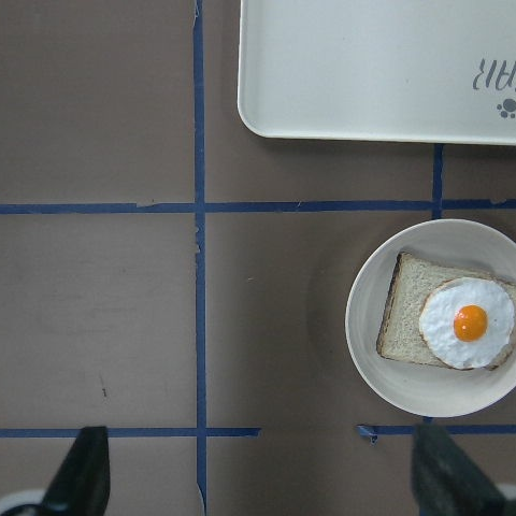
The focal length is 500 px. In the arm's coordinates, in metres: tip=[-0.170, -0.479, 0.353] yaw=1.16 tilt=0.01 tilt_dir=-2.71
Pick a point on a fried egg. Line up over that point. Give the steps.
Fried egg: pixel (468, 314)
Going straight down, the gripper lands at: (232, 281)
Gap right in the image ≈ 0.230 m
Gap up in the image ≈ -0.030 m
Image right, in the arm's axes = (cos(yaw), sin(yaw)) = (cos(1.16), sin(1.16)) = (0.399, 0.917)
Image up, in the arm's axes = (-sin(yaw), cos(yaw)) = (-0.917, 0.399)
Move = gap right × image right + gap up × image up = 0.230 × (0.399, 0.917) + (-0.030) × (-0.917, 0.399) = (0.119, 0.199) m
Goal = tip + move = (-0.170, -0.479) + (0.119, 0.199) = (-0.051, -0.280) m
Length of the move = √(0.119² + 0.199²) = 0.232 m
Lined up to begin with (within 0.02 m)? 0.232 ≥ 0.02, so no
